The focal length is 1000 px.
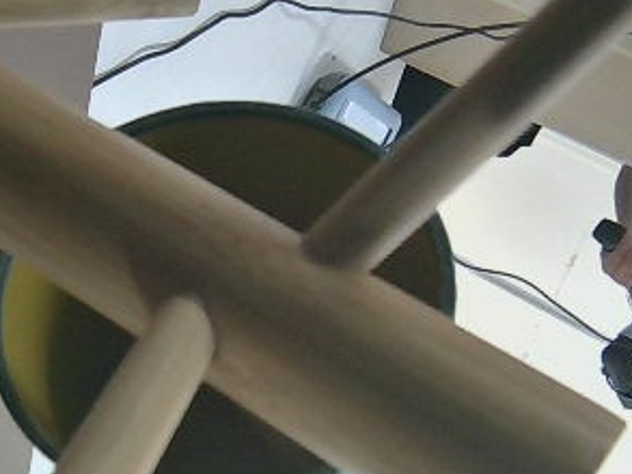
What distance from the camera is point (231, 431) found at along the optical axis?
0.598 ft

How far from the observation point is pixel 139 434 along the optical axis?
0.370ft

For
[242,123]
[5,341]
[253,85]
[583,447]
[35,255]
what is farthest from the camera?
[253,85]

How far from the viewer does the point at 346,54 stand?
1027 millimetres

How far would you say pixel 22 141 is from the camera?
0.144 metres

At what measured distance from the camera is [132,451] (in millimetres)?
111

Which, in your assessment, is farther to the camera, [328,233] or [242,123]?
[242,123]

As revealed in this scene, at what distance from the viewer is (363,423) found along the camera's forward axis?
0.121 metres

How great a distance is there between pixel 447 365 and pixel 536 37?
40mm

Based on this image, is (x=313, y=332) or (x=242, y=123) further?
(x=242, y=123)

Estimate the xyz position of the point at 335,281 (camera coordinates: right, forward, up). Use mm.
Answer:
(2, 129, -6)

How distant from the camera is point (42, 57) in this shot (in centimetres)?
45.9

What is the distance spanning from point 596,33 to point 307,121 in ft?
0.304

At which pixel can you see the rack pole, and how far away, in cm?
(37, 169), 14.1 cm

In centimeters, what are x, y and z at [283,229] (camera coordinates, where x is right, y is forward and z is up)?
(-0.4, 13.8, 0.1)

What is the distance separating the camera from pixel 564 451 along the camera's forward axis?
11.5cm

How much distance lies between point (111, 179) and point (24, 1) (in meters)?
0.081

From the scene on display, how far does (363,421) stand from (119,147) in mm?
55
